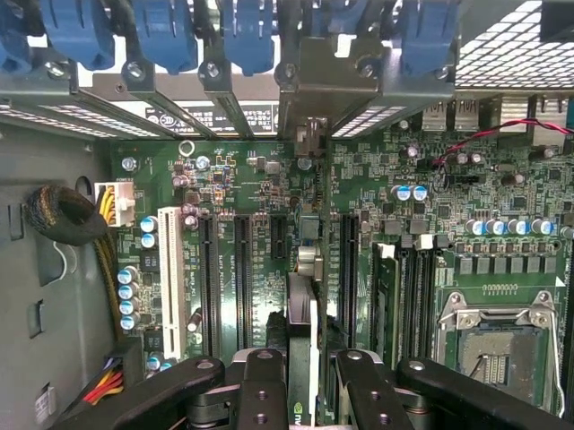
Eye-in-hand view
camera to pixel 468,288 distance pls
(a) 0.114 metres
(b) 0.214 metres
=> b
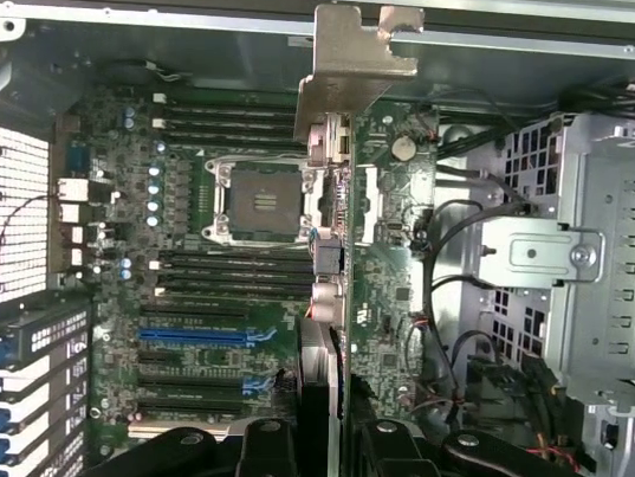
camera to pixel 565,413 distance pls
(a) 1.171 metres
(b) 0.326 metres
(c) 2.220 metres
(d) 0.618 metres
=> b
